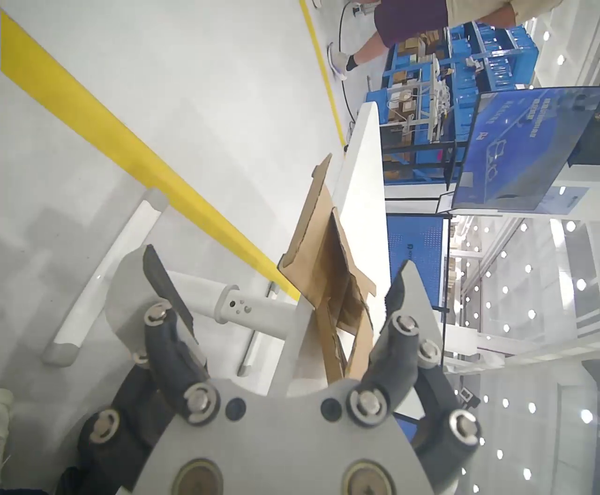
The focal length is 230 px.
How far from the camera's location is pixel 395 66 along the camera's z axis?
144.27 inches

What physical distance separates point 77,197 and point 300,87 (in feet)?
4.287

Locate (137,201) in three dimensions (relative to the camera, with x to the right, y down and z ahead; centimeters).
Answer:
(-40.7, -13.9, 60.0)

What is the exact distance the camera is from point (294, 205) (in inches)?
54.14

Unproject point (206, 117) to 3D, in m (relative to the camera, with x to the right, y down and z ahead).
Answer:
(-0.280, -0.470, 0.767)

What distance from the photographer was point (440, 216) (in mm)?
3567

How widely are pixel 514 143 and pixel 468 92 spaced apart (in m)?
1.646

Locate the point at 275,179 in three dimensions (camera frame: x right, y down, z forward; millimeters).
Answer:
(-56, -382, 1177)

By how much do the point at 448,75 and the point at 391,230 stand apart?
237.9 centimetres

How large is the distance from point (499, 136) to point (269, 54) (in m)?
1.970

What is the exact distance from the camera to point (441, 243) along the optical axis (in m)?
3.391

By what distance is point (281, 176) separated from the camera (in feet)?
4.008

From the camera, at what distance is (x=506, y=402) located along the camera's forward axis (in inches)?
177.48

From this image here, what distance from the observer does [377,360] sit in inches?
2.94

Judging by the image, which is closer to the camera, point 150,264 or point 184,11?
point 150,264

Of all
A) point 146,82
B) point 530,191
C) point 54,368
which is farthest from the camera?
point 530,191

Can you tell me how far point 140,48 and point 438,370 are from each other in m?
0.879

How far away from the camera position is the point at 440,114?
2191 mm

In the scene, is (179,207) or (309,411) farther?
(179,207)

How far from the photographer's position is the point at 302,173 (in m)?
1.430

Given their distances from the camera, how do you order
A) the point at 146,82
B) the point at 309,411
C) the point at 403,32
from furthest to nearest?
the point at 403,32
the point at 146,82
the point at 309,411

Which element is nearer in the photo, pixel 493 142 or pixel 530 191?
pixel 493 142

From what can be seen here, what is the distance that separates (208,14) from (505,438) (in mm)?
7796
